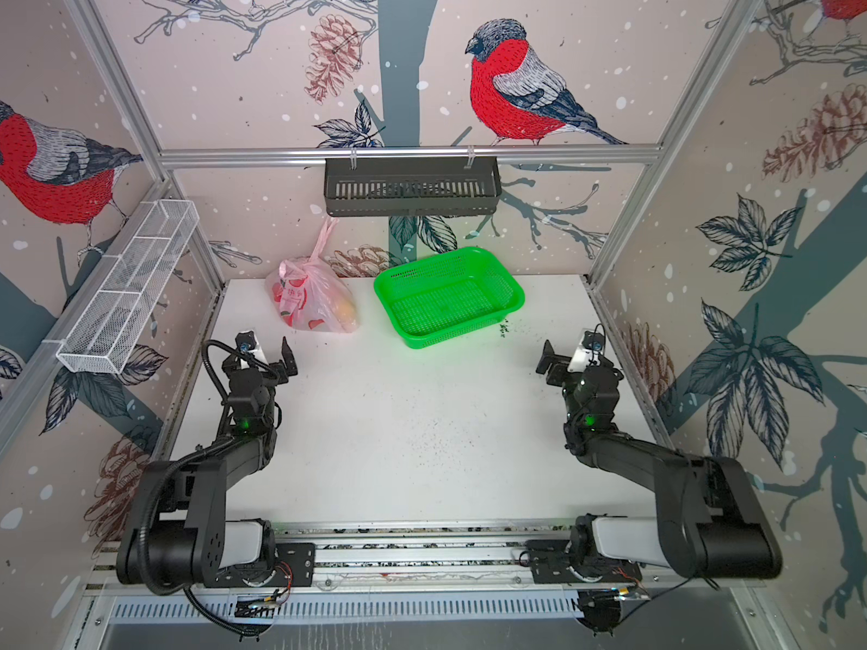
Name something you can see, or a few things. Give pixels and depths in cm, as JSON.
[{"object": "white wire mesh shelf", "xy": [165, 226], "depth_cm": 94.7}]
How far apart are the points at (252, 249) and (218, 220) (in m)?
0.134
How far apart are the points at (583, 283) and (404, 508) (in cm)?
88.7
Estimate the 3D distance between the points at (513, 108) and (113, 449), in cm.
114.9
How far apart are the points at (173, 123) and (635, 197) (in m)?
1.182
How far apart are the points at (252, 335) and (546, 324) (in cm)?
82.0
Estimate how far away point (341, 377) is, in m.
1.075
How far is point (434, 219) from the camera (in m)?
1.151
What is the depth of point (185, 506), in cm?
48.2
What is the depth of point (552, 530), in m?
0.808
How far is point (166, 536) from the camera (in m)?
0.431
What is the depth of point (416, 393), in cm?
99.4
